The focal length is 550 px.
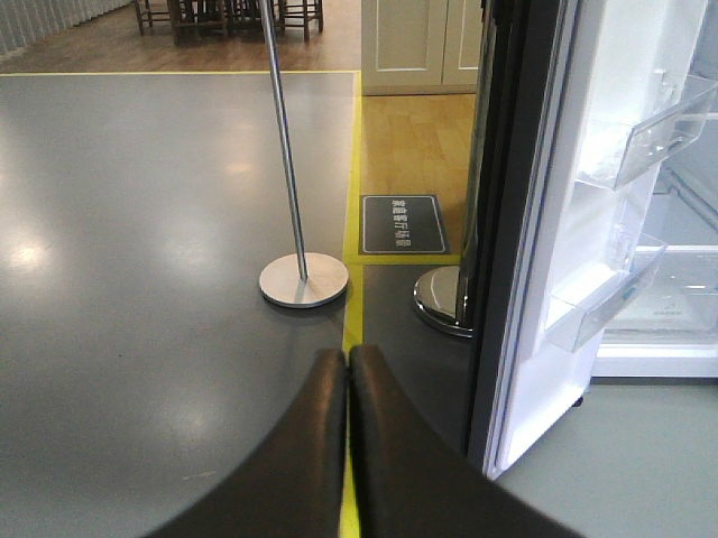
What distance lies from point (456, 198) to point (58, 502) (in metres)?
1.624

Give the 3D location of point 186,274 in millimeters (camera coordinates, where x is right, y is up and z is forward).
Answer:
(-513, -93, 1801)

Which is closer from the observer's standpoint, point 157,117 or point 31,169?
point 31,169

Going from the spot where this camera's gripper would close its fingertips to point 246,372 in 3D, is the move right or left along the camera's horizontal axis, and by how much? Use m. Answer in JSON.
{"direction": "left", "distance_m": 0.250}

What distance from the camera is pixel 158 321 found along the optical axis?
5.233 feet

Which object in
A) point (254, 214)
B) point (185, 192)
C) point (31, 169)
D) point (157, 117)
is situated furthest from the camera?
point (157, 117)

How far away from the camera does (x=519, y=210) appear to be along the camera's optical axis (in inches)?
29.23

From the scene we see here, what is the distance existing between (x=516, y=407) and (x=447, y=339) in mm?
511

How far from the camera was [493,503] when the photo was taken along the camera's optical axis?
64 millimetres

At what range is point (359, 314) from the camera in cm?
158.3

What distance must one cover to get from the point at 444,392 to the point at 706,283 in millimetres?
617

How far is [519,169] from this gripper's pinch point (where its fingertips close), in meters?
0.654

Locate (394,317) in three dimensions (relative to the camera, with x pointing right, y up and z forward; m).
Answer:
(0.138, -0.204, 1.565)

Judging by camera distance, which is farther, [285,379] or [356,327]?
[356,327]

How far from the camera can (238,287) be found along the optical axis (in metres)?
1.725

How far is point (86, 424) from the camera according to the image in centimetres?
128.3

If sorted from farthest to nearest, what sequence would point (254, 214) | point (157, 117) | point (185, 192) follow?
point (157, 117) → point (185, 192) → point (254, 214)

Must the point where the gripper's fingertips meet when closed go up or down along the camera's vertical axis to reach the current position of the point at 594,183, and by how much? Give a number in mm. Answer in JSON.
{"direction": "up", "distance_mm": 109}

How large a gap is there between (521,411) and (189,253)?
1.267 metres

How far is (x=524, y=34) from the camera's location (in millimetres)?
662

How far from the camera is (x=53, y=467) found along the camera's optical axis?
1.184 meters

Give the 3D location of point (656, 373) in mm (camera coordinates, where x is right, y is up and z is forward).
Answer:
(724, -299, 1302)

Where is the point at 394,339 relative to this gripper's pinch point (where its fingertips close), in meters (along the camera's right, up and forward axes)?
(0.130, -0.221, 1.363)

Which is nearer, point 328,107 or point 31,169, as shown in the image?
point 31,169

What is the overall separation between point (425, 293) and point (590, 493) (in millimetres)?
671

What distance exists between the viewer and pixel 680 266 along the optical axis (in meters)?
1.200

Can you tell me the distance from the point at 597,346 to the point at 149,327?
1150mm
